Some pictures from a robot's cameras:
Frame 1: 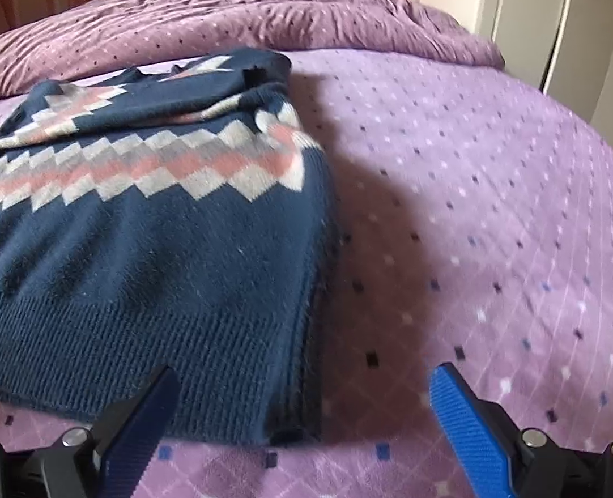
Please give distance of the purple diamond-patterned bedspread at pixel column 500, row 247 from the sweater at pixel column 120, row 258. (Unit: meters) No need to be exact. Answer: Roughly 0.29 meters in a straight line.
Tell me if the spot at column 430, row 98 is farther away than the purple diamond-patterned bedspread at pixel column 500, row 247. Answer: yep
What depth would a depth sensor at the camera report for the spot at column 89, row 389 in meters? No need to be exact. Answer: Depth: 0.15 meters.
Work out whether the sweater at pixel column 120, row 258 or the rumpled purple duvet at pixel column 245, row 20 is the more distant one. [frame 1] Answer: It would be the rumpled purple duvet.
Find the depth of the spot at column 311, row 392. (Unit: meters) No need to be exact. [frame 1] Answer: That's 0.13 meters.
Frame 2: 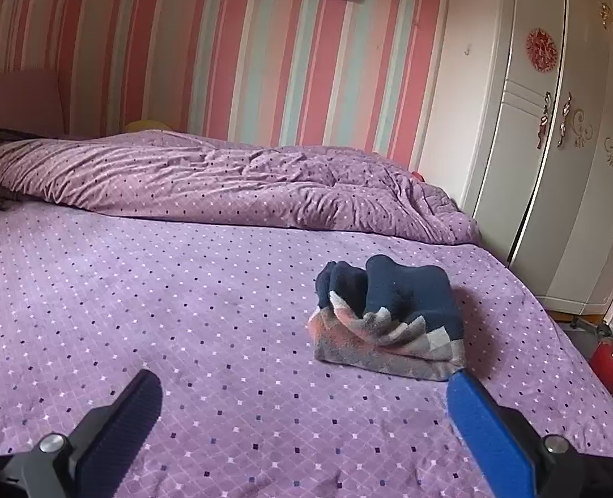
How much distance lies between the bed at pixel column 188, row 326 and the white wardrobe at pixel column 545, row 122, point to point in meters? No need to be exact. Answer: About 1.67 meters apart.
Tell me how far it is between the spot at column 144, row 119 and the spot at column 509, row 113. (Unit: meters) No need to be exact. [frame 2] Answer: Around 1.90 meters, point to point.
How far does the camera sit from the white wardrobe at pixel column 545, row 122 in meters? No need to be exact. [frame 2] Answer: That's 1.28 meters.
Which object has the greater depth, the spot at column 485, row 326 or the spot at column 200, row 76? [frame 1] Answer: The spot at column 200, row 76 is deeper.
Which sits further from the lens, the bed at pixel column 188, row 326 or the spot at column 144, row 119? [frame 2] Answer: The spot at column 144, row 119 is farther.
